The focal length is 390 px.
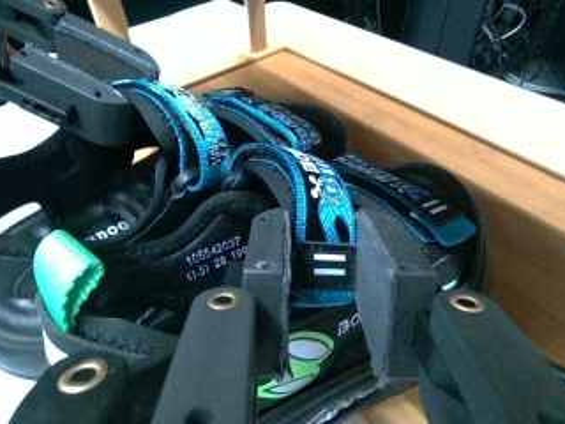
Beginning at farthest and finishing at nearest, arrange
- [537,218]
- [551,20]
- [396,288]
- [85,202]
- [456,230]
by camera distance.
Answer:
[551,20] → [537,218] → [85,202] → [456,230] → [396,288]

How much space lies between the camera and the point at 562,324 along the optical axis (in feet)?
0.601

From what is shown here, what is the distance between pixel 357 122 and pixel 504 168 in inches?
4.37

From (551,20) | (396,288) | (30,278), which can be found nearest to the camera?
(396,288)

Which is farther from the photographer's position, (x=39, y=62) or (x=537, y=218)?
(x=537, y=218)

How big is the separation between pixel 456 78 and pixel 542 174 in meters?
0.136

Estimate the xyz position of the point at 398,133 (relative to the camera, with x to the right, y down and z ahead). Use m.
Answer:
(0.089, -0.061, 0.295)

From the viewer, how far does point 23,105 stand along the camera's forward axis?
134mm

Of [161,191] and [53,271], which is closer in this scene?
[53,271]

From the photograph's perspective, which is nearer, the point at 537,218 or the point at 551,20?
the point at 537,218

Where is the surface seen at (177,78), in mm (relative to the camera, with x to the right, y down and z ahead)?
(-104, -132, 379)

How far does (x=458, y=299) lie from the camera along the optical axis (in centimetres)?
6.7

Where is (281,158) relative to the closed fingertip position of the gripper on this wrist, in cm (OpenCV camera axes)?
(-0.9, -2.3, 0.4)

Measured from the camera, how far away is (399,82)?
350 mm

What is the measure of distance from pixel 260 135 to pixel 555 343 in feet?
0.545

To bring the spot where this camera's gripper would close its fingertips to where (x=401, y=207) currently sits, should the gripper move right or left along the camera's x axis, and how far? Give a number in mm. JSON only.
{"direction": "right", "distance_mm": 32}

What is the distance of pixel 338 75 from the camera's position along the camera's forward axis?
1.192ft

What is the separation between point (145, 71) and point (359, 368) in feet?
0.435

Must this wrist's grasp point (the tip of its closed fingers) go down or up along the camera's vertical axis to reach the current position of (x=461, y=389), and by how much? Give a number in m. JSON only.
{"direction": "down", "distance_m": 0.019}

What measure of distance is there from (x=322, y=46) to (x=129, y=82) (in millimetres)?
314

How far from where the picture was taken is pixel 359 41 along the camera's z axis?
0.416 meters

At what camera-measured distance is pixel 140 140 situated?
156 millimetres

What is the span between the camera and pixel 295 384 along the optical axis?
10.7 centimetres

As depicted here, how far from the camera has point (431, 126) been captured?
0.981 ft

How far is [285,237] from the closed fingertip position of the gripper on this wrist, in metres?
0.029

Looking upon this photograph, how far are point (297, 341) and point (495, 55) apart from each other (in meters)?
1.814

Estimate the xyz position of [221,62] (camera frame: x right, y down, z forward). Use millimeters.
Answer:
(-62, -152, 390)
